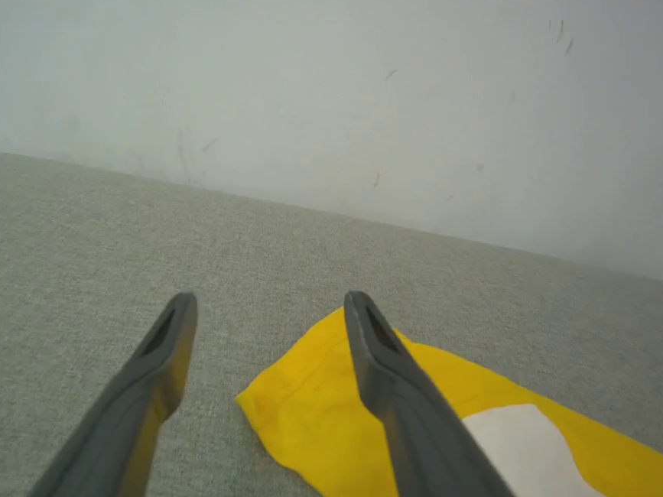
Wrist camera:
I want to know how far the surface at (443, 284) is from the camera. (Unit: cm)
31.8 cm.
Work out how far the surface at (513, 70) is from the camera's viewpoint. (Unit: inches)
17.5 in.
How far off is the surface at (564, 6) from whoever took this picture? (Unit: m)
0.407 m.
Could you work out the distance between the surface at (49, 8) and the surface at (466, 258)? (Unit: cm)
52.5 cm.
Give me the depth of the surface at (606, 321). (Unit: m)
0.337 m.
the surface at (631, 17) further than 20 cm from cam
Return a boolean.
True
